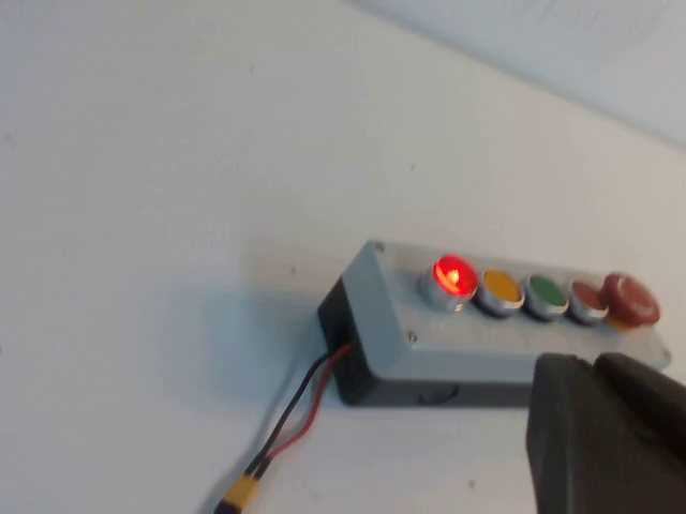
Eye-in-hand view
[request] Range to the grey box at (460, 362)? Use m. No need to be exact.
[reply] 0.33 m
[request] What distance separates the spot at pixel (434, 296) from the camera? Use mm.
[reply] 328 mm
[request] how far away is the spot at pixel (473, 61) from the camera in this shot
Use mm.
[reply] 768 mm
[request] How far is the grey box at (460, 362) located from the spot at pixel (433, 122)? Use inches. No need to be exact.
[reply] 14 in
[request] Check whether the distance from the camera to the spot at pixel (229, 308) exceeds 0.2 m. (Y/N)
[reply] Y
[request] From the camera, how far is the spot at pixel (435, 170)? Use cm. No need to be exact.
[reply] 57 cm
